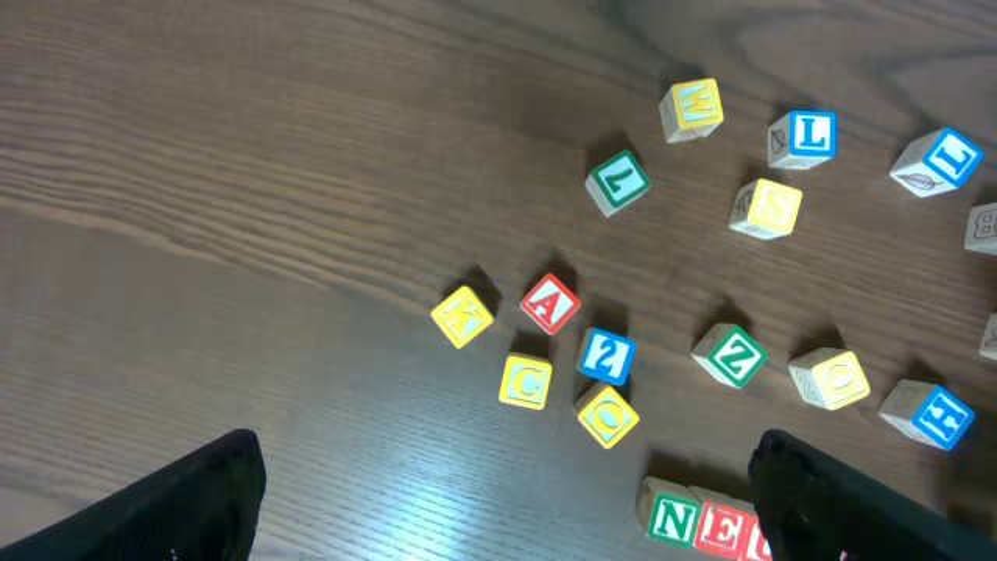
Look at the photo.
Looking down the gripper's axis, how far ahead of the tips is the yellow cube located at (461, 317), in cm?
21.2 cm
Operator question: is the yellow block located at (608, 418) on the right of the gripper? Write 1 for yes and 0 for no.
1
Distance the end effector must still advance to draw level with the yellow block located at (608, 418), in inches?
7.1 in
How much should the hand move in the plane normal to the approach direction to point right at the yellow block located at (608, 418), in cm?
6.8 cm to the right / 14.8 cm down
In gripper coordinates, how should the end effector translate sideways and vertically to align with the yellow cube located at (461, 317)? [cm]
2.6 cm to the left / 9.2 cm down
